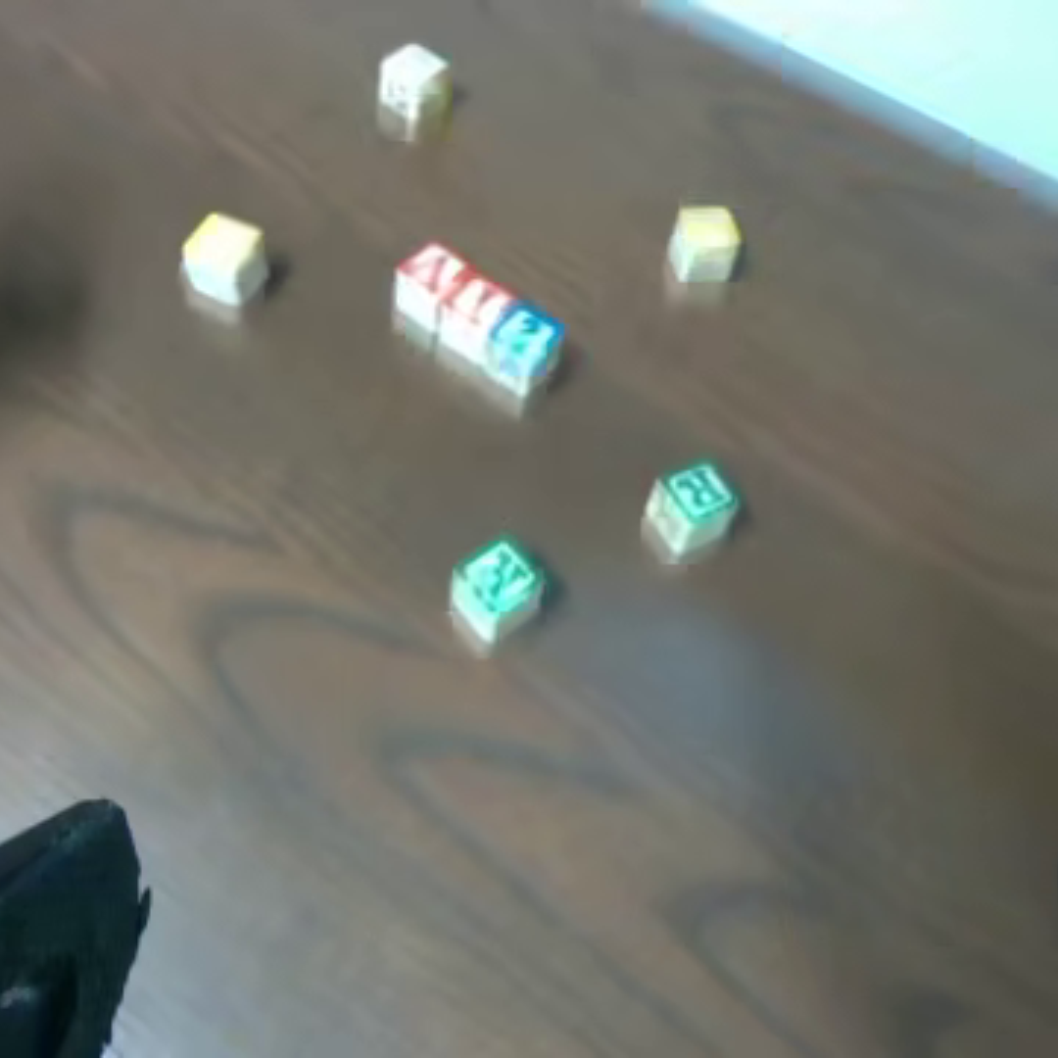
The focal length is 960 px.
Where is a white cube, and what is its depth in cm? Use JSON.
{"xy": [224, 251], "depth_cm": 48.2}
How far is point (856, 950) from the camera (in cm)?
38.2
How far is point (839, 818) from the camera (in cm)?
40.9
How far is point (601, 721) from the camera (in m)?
0.417
